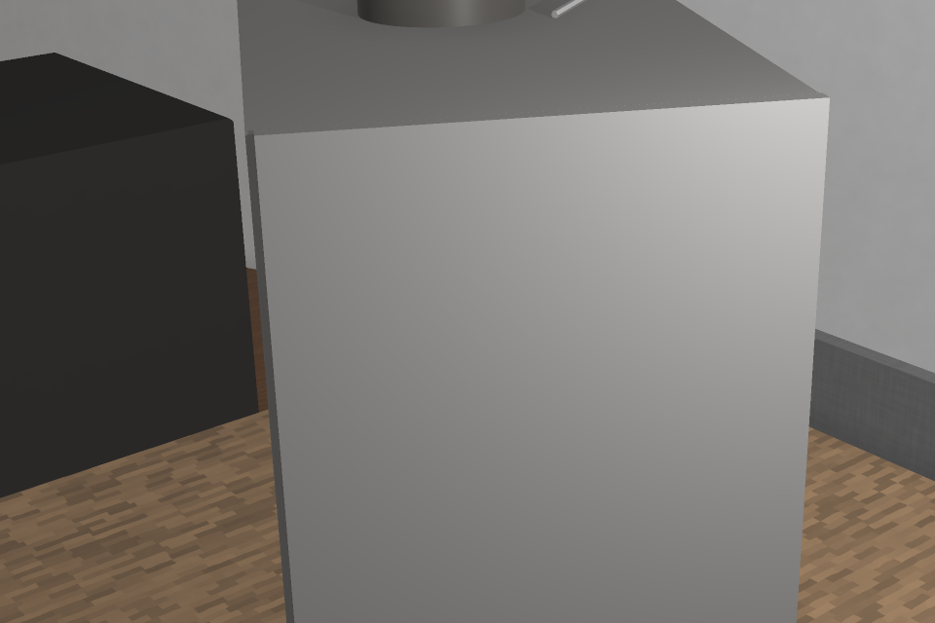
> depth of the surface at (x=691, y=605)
69.6cm.
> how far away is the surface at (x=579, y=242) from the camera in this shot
62.1cm.
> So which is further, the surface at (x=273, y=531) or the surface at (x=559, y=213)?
The surface at (x=273, y=531).
